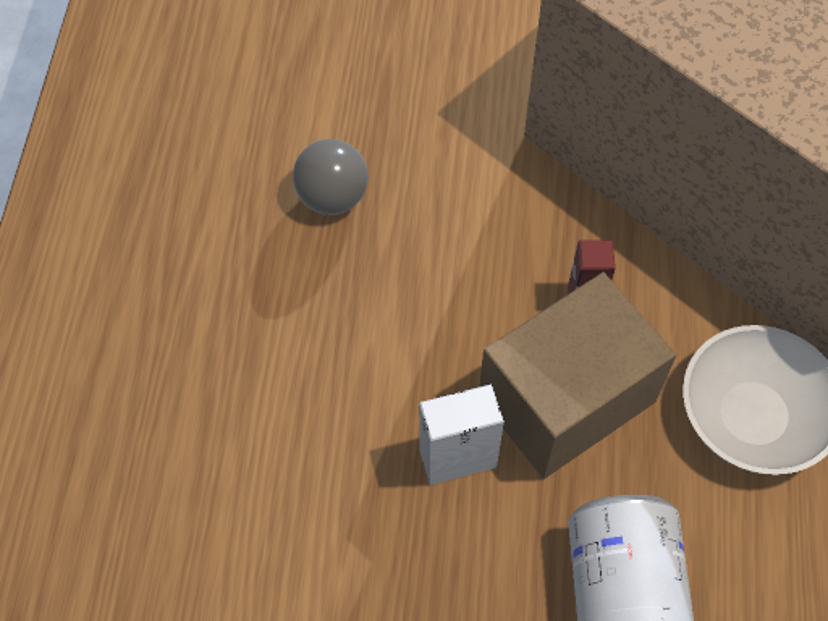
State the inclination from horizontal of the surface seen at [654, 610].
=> 9°
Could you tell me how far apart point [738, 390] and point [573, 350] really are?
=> 11 centimetres
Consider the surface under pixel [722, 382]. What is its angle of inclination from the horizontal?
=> 33°
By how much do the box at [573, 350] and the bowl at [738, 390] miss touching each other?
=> 1 centimetre
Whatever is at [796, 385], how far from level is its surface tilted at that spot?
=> 37°
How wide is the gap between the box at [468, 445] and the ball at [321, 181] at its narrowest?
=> 14 centimetres
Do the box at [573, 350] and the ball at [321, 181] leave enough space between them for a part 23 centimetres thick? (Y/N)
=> N
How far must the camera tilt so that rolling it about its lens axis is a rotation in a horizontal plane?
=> 27°
